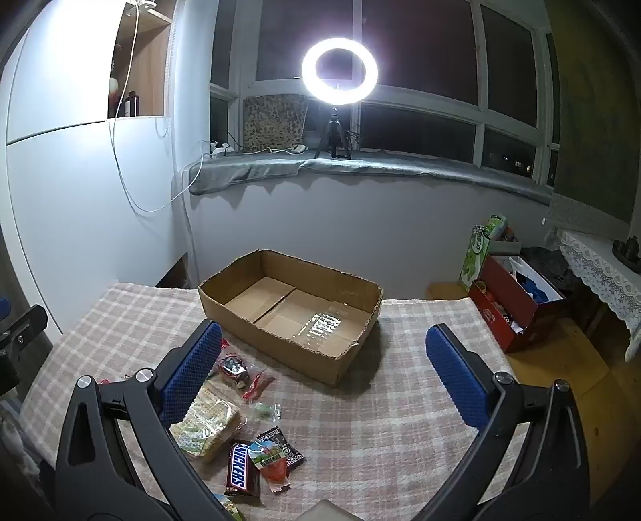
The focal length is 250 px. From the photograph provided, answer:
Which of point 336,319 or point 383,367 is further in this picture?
point 336,319

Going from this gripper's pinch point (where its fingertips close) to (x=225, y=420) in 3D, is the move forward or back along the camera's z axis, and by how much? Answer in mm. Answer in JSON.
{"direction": "forward", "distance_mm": 67}

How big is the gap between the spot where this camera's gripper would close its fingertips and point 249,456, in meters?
0.172

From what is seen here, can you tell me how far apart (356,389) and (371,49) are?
167.6cm

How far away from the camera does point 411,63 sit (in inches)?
44.90

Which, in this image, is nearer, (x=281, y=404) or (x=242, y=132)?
(x=281, y=404)

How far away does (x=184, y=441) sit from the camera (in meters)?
0.163

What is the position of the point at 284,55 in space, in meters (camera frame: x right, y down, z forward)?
(-0.227, -1.205, 1.137)

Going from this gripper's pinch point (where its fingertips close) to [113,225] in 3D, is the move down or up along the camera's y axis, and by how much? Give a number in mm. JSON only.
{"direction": "up", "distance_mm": 108}

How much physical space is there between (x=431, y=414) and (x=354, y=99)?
2.899 ft

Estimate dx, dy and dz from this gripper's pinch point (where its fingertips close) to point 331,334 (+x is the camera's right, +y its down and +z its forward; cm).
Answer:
(1.3, 8.7, 23.7)

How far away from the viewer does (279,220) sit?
821 mm

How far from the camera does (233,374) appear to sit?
267 mm

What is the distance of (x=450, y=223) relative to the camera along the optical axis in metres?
0.816

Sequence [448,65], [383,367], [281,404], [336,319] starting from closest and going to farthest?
[281,404]
[383,367]
[336,319]
[448,65]

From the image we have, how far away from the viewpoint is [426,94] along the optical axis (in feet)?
4.006

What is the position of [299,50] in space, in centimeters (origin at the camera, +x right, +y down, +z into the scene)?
(-13.6, -123.5, 112.3)

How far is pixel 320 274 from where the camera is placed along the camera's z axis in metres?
0.435

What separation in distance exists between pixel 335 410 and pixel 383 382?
7.7 centimetres

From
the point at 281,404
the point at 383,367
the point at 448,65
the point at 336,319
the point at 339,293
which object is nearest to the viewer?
the point at 281,404

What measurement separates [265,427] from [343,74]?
1.616 metres

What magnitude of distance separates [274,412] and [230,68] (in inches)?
65.17

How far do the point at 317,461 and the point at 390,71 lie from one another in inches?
67.64

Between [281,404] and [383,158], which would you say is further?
[383,158]

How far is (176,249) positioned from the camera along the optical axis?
79.7cm

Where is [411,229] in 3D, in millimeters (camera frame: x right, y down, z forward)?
(315, -83, 830)

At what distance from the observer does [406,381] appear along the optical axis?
0.944 ft
